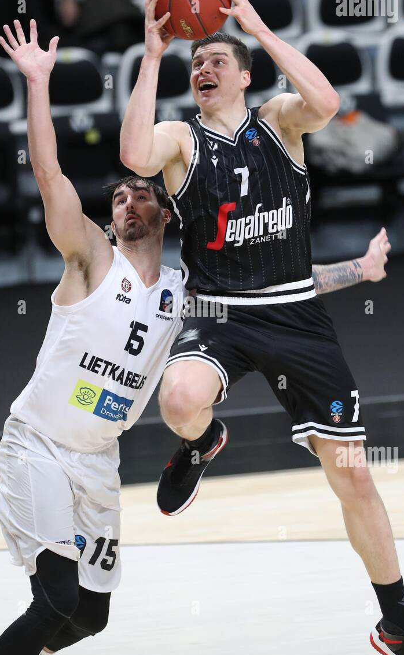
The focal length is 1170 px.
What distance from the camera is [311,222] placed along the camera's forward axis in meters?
12.1

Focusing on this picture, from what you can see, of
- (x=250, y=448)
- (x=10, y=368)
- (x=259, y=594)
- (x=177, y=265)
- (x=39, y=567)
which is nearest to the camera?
(x=39, y=567)

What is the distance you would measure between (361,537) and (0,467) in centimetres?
117

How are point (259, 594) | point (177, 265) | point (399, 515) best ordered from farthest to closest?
point (177, 265) → point (399, 515) → point (259, 594)

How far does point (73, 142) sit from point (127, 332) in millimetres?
7843

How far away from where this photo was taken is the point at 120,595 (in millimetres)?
4730

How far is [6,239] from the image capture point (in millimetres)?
11160

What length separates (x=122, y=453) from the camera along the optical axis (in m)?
6.86

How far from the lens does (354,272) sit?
429 cm

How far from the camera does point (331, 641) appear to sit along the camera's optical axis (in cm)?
403

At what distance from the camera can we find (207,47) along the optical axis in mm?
3916

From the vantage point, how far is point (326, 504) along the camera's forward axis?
591cm

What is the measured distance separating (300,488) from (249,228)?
266cm

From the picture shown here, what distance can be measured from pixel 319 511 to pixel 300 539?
44 cm

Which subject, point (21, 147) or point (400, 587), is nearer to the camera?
point (400, 587)

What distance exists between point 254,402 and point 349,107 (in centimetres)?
510

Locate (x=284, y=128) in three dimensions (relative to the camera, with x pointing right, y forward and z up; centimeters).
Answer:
(28, 396, 67)

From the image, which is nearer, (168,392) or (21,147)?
(168,392)

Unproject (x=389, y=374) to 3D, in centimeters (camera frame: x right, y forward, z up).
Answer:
(134, 836, -34)

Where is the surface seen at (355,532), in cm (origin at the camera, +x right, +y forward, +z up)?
(50, 377, -66)

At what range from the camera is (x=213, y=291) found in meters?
3.88

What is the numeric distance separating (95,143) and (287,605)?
7.46 m

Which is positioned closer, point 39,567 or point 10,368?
point 39,567
